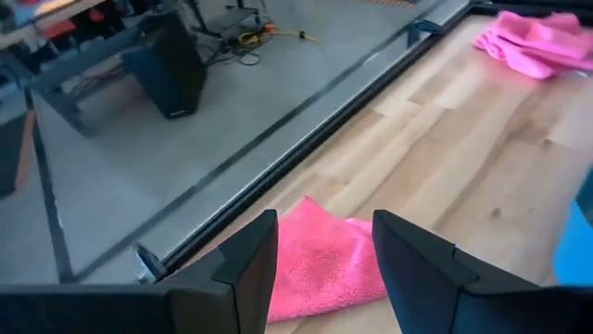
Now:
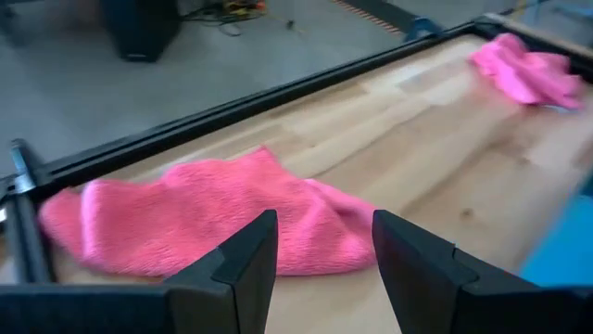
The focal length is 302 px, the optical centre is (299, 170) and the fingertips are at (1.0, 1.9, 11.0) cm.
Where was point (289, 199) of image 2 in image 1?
[337, 242]
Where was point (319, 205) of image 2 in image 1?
[362, 242]
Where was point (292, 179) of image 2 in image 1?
[336, 222]
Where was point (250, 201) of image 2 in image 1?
[307, 252]
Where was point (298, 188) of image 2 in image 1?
[343, 230]
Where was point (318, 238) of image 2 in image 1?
[366, 271]
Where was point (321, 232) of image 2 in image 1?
[367, 265]
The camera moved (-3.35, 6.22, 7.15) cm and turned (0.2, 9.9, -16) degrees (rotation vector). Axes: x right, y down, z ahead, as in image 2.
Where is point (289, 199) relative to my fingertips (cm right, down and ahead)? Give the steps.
Same point in image 1: (337, 242)
Lens distortion: small
Without the rotation = (337, 242) rotated by (-0.2, -9.9, 16) degrees = (264, 243)
Shift in y = 243 - 199 = 44 px
Pixels from centre = 243 - 170 = 73 px
Depth = (focal length · move down - pixels from centre · move ahead) / shift = (302 · 6.22 - 73 · 7.15) / 44 = (1878.44 - 521.95) / 44 = 1356.49 / 44 = 30.8 cm
Right of the camera = (x - centre x) · depth / focal length = (289 - 299) · 30.8 / 302 = -1.0 cm
Down from the camera = (y - centre y) · depth / focal length = (199 - 170) · 30.8 / 302 = 3.0 cm
From the fingertips = (right, down, depth) - fingertips = (-1.0, 3.0, 30.8) - (1.0, 1.9, 11.0) = (-2.0, 1.1, 19.8) cm
Between the fingers? no
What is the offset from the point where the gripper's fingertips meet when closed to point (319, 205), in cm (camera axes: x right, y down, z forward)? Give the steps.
Same point in image 1: (362, 242)
Lens distortion: small
Without the rotation = (362, 242) rotated by (-0.2, -9.9, 16) degrees = (288, 249)
Shift in y = 249 - 205 = 44 px
Pixels from centre = 249 - 170 = 79 px
Depth = (focal length · move down - pixels from centre · move ahead) / shift = (302 · 6.22 - 79 · 7.15) / 44 = (1878.44 - 564.85) / 44 = 1313.59 / 44 = 29.9 cm
Right of the camera = (x - centre x) · depth / focal length = (319 - 299) · 29.9 / 302 = 2.0 cm
Down from the camera = (y - centre y) · depth / focal length = (205 - 170) · 29.9 / 302 = 3.5 cm
From the fingertips = (right, down, depth) - fingertips = (2.0, 3.5, 29.9) - (1.0, 1.9, 11.0) = (1.0, 1.6, 18.9) cm
Between the fingers? no
